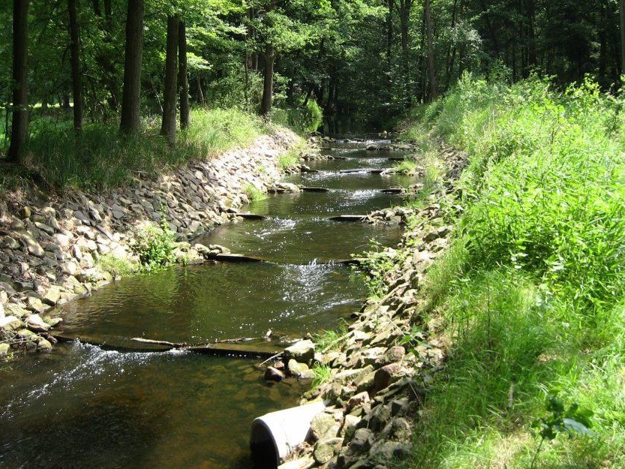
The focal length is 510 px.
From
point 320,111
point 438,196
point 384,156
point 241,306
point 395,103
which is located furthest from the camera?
point 395,103

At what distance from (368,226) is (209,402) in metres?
6.70

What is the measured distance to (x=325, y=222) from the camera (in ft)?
37.5

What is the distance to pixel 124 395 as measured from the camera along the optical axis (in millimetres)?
4937

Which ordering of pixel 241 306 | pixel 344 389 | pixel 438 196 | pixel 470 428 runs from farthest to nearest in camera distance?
pixel 438 196, pixel 241 306, pixel 344 389, pixel 470 428

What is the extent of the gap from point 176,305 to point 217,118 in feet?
37.2

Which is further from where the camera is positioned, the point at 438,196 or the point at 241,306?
the point at 438,196

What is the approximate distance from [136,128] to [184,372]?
25.2 ft

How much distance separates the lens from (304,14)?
24.1m

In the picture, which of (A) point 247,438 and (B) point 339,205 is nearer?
(A) point 247,438

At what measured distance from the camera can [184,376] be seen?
526cm

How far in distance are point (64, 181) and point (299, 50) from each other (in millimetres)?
19070

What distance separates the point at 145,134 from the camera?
12.7 m

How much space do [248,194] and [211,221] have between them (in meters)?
3.01

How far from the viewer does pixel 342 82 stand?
41.1 m

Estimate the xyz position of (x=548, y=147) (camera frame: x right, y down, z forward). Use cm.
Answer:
(308, -114, 661)

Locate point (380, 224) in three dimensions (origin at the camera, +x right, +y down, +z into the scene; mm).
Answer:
(1455, -210, 10928)

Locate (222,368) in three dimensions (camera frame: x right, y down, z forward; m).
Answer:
(-0.95, 1.42, 5.40)

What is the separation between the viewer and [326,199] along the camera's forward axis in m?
14.1

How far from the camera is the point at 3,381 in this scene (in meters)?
5.24

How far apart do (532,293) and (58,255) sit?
6.68m

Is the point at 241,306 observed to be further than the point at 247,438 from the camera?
Yes

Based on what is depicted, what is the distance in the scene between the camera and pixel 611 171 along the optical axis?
5.20m
